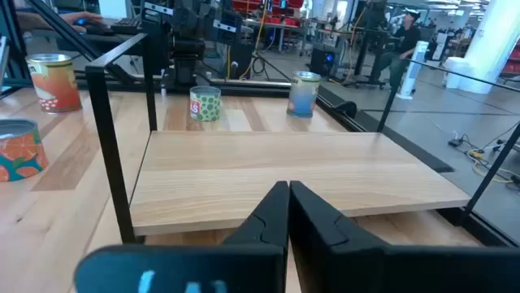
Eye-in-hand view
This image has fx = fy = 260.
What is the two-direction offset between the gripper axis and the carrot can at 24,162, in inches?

The gripper should go 12.2 inches left and 3.0 inches down.

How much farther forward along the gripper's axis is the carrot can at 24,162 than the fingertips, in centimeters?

About 20.5 centimeters, forward only.

